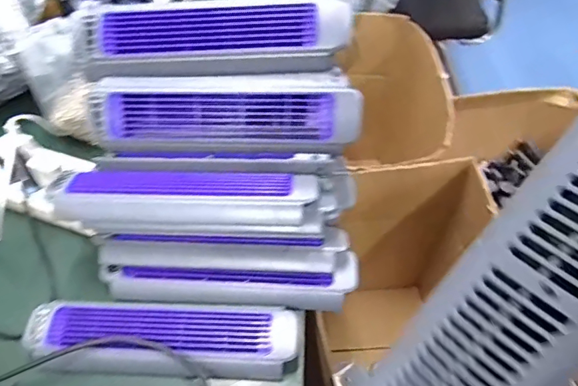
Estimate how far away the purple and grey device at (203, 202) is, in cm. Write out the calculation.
Edge pixels: (50, 199), (320, 199)
Physical span ≈ 30.4 cm
Apparent span = 320 - 50 = 270 px
Focal length ≈ 460 px
Depth = focal length × physical span / apparent span = 460 × 30.4 / 270 = 51.8 cm
